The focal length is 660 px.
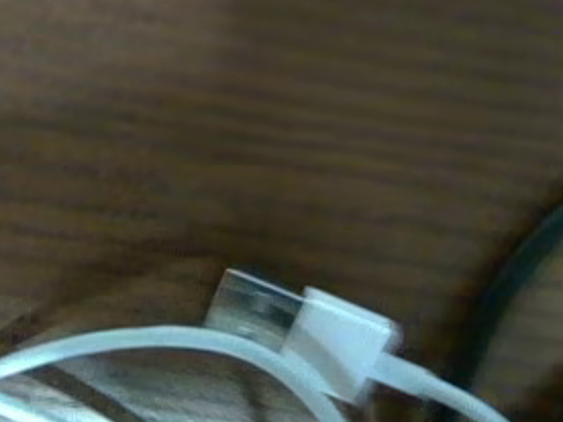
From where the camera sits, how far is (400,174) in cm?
10.4

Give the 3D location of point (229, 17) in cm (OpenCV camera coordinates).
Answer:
(-0.8, -2.7, 9.7)

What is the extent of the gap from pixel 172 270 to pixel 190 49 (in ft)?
0.106

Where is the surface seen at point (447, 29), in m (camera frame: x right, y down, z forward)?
(0.023, -0.026, 0.103)

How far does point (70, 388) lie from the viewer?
99 mm

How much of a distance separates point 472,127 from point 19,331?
0.245 feet

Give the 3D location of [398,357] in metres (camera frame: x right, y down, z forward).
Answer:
(0.017, 0.023, 0.104)

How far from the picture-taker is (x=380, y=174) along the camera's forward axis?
0.104 metres

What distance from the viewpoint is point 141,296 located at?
99mm

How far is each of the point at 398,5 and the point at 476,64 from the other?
14mm

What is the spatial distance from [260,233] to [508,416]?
0.051 m

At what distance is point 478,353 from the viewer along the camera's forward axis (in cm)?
10.7

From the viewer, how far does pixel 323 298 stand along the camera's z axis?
10.1 centimetres

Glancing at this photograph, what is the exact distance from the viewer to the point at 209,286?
3.97 inches

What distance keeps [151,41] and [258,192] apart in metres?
0.027

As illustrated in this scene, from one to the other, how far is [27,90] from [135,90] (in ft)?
0.051

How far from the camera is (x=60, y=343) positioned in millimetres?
94

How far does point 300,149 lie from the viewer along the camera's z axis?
0.331 ft
